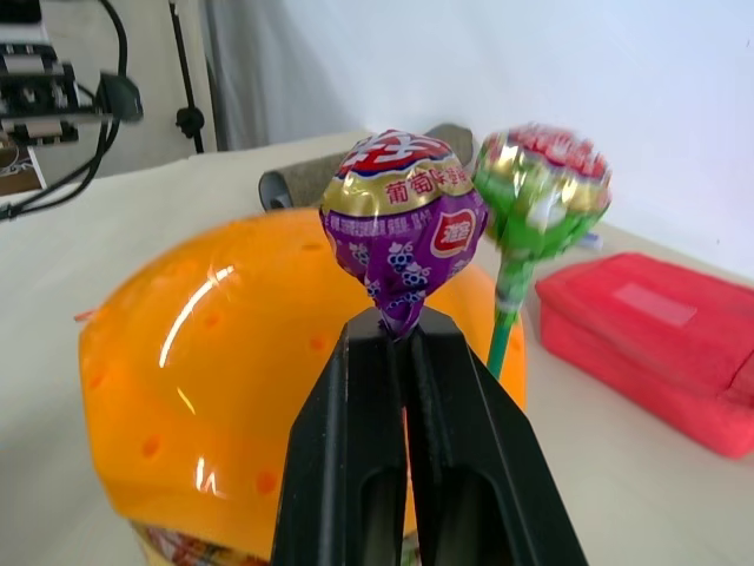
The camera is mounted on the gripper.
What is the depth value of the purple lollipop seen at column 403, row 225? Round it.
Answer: 7cm
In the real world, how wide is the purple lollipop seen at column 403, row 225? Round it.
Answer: 3cm
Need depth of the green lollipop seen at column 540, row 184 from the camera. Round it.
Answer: 8cm
